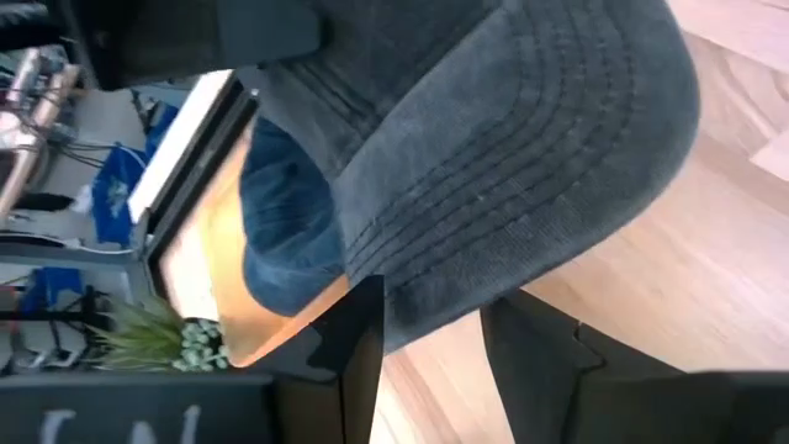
Operator: Relative to my fingertips, how far to the side is the blue hat located at (290, 222)? Report lengths in centimetres.
Robot: left by 9.6 cm
Operator: how far do the fingers have to go forward to get to the blue hat located at (290, 222)
Report lengths in centimetres.
Robot: 20.1 cm
